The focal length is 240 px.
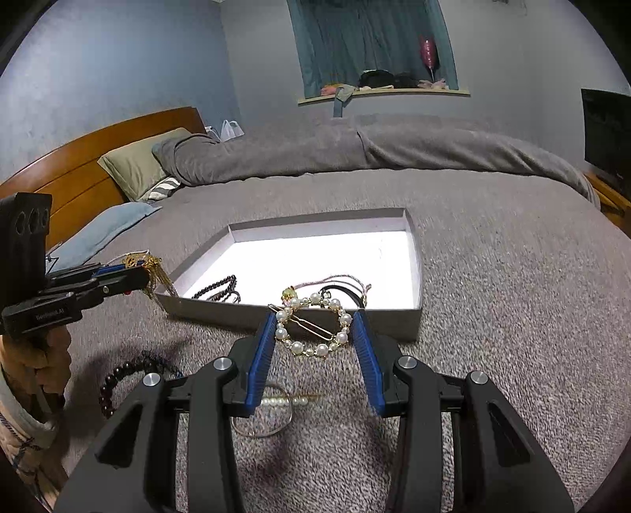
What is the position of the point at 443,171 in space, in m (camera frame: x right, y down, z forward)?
(0.353, -0.237, 0.563)

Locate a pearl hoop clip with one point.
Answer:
(312,328)

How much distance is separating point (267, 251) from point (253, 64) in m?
2.53

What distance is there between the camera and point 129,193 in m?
1.02

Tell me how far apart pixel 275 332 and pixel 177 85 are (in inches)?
87.62

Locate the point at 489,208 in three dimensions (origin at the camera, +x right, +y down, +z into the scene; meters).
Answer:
(0.314, -0.090, 0.344)

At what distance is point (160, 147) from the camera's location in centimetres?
106.8

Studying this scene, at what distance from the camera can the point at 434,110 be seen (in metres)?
1.69

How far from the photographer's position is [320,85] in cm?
195.6

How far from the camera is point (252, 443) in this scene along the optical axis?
0.405 feet

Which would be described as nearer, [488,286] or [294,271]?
[488,286]

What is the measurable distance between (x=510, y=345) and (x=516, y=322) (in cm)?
2.8

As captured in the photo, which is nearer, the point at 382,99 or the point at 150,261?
the point at 150,261

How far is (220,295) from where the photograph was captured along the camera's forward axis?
0.898 feet

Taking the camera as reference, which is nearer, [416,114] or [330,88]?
[416,114]

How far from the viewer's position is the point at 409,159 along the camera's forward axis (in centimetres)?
61.5

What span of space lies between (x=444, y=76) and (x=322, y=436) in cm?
259.5

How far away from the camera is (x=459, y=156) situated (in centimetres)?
54.9
